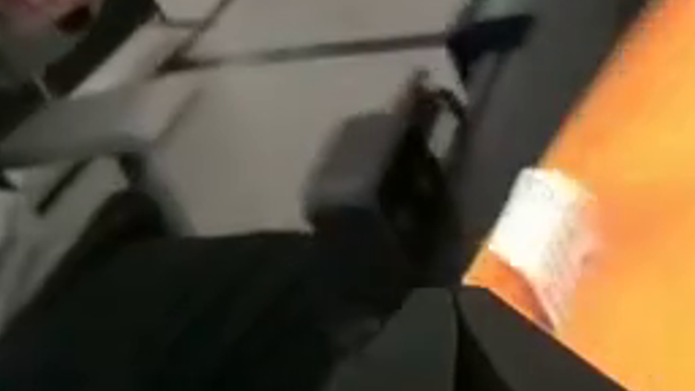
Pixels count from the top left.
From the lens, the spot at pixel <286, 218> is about 1.702 m away.
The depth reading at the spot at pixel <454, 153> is 0.339 m.
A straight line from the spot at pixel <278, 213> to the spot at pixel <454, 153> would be 1.400 m long.
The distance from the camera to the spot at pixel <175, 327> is 0.586 m.
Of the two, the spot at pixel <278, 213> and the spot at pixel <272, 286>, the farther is the spot at pixel <278, 213>.
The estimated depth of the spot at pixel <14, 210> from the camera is 0.648 m.
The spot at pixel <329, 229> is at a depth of 0.278 m.
